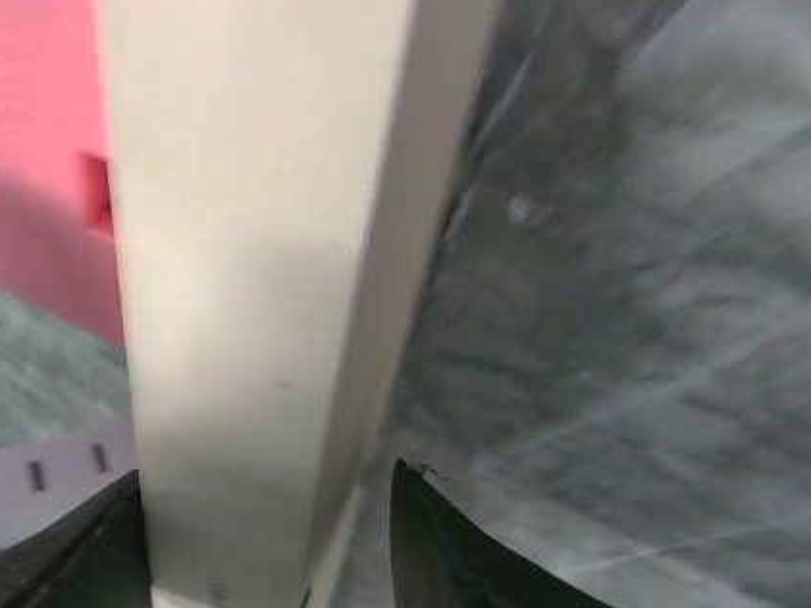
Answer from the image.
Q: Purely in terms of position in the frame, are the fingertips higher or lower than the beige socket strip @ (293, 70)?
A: lower
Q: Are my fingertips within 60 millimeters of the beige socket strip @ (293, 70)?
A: no
